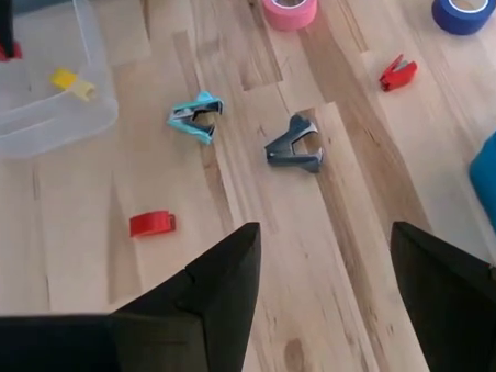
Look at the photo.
the pink tape roll horizontal offset from tool tip: 1 in to the left
the pink tape roll forward separation from the jaw tips along the gripper's axis: 13 in
